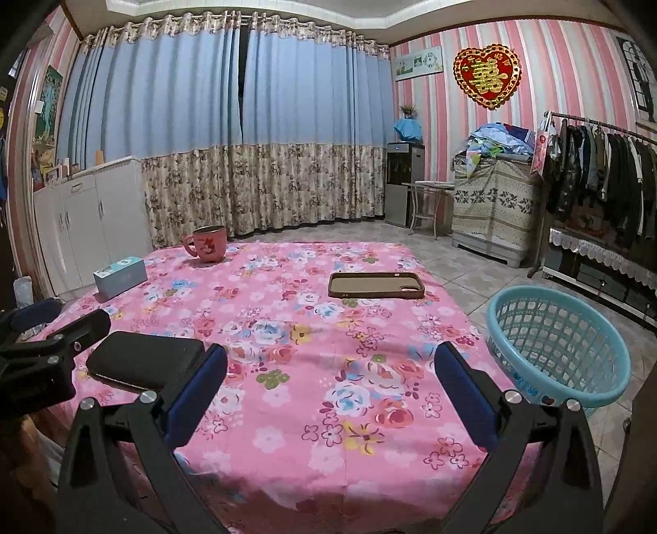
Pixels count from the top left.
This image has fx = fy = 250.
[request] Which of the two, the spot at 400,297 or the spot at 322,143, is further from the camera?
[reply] The spot at 322,143 sits farther back.
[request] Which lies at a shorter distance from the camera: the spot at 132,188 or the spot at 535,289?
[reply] Pretty sure it's the spot at 535,289.
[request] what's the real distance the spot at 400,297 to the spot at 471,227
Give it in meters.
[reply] The distance is about 2.00 m.
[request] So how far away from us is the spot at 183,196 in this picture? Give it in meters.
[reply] Maybe 2.04 m.
